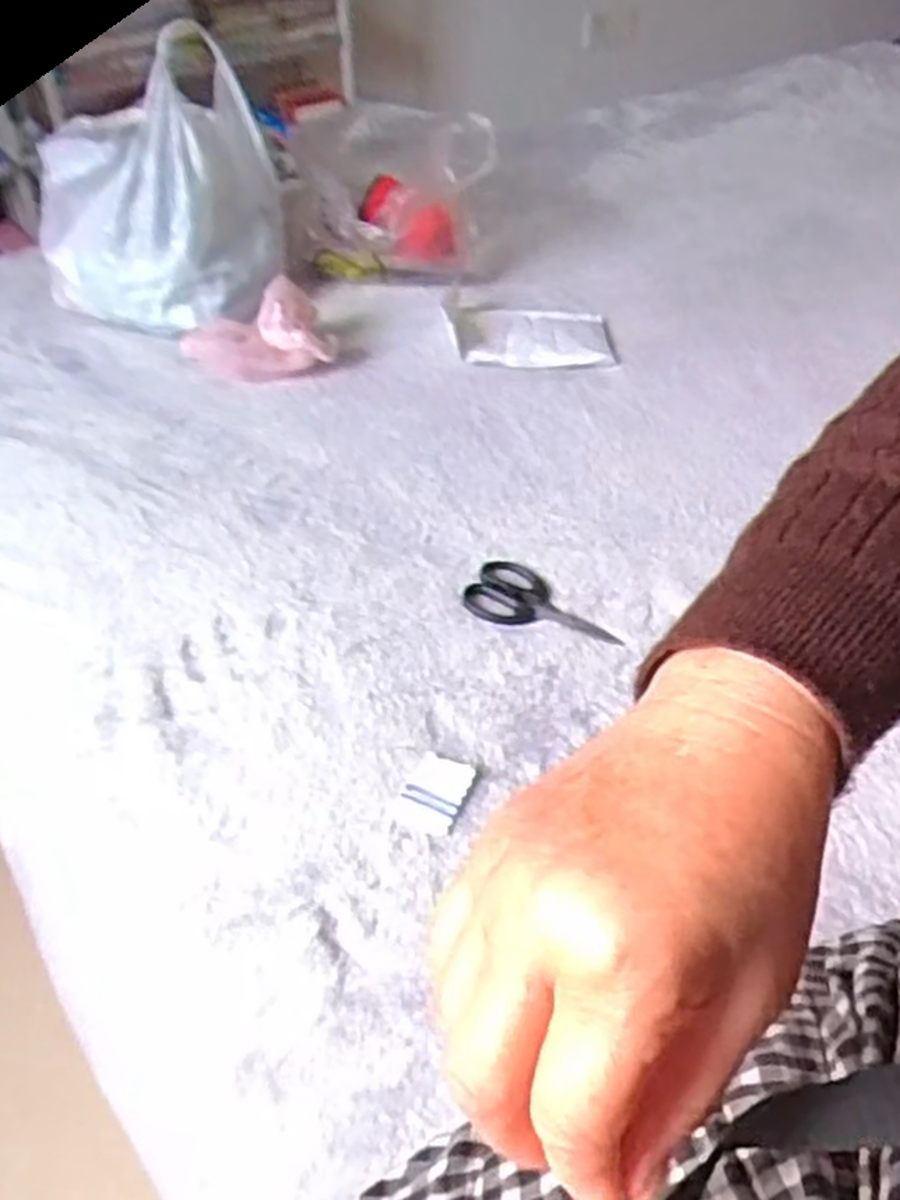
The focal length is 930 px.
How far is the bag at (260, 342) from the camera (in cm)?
88.7
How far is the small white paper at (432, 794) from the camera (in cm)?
54.7
